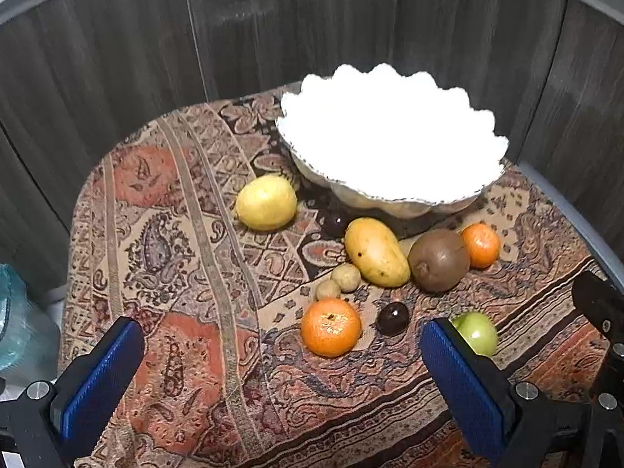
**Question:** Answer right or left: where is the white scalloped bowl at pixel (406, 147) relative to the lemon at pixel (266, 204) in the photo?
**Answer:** Right.

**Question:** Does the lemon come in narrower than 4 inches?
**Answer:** Yes.

